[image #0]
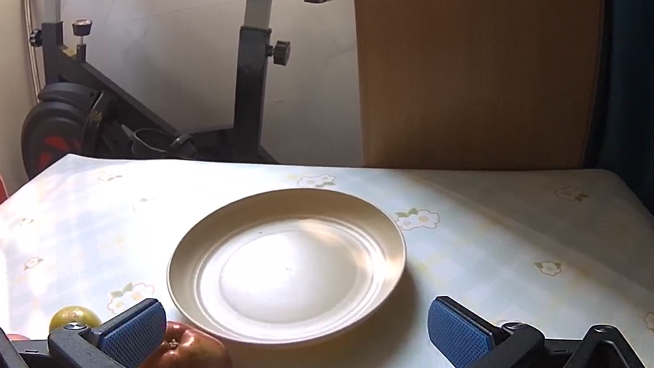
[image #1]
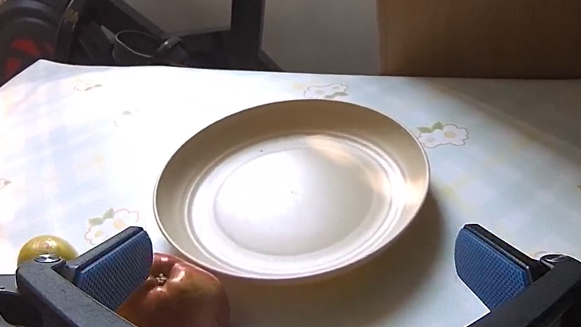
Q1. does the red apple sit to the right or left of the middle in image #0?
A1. Left

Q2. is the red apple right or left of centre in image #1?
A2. Left

